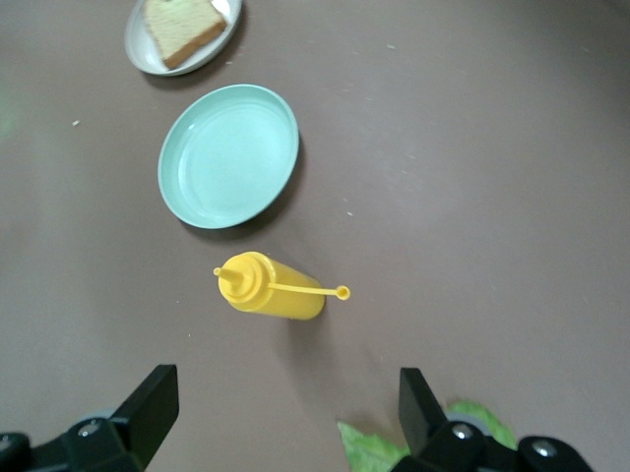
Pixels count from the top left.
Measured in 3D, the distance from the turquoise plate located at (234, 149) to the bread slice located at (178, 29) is 23.6 cm.
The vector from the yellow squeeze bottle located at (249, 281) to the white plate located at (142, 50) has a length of 50.4 cm.
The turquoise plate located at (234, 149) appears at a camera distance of 50.2 cm.
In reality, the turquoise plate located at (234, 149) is 19.7 cm wide.
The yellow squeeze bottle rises 16.4 cm from the table.
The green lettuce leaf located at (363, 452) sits 36.0 cm from the camera.
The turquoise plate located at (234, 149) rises 2.1 cm from the table.
